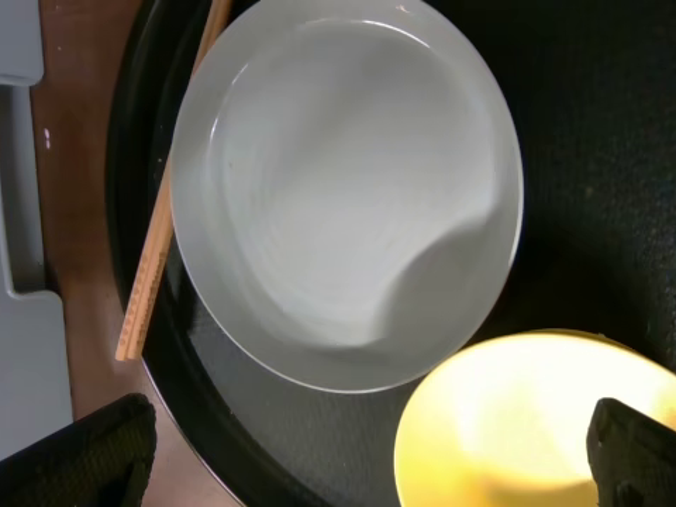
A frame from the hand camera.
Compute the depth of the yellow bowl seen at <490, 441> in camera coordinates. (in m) 0.21
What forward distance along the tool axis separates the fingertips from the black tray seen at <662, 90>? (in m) 0.10
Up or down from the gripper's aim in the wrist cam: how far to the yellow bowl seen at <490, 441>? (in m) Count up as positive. -0.09
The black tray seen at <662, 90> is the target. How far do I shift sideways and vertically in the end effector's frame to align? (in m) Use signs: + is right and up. +0.11, +0.06
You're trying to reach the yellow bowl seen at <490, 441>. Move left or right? right
